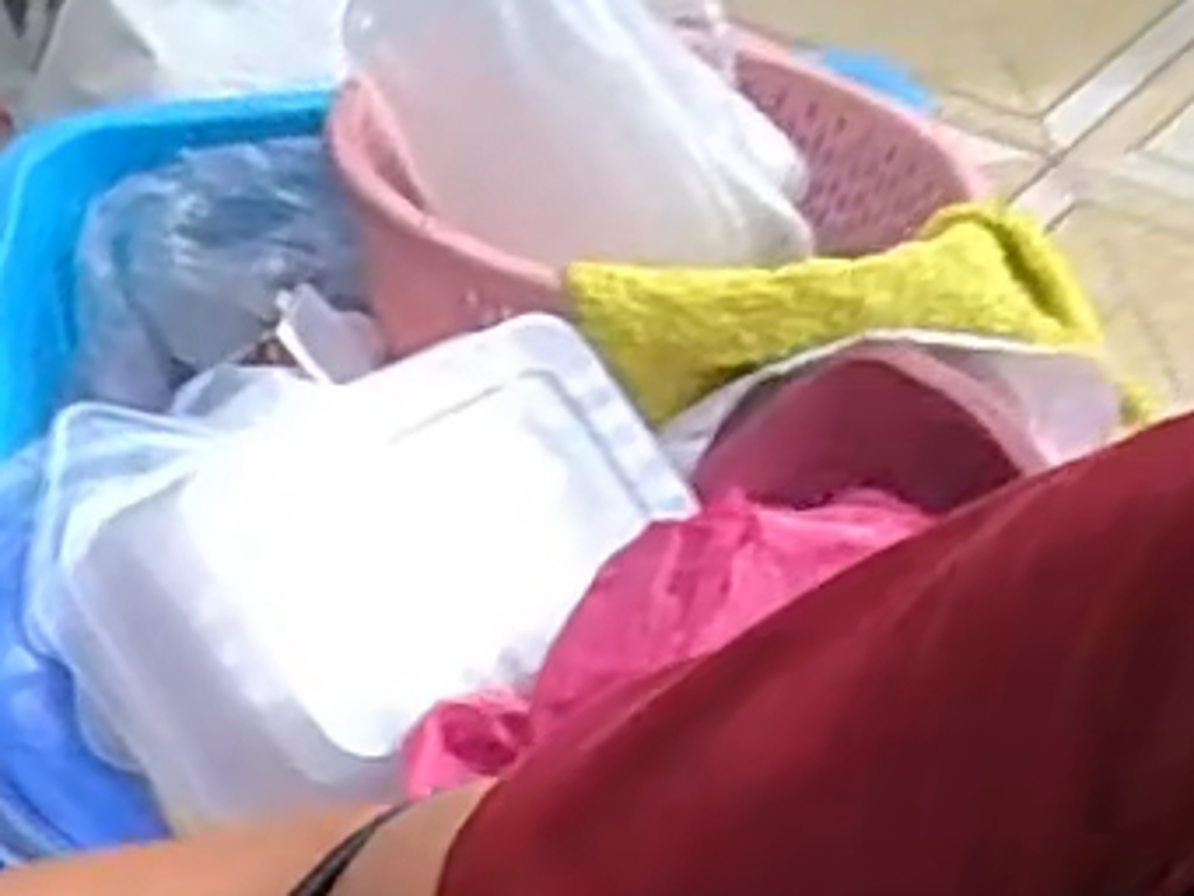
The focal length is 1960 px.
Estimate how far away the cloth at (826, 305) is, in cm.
82.0
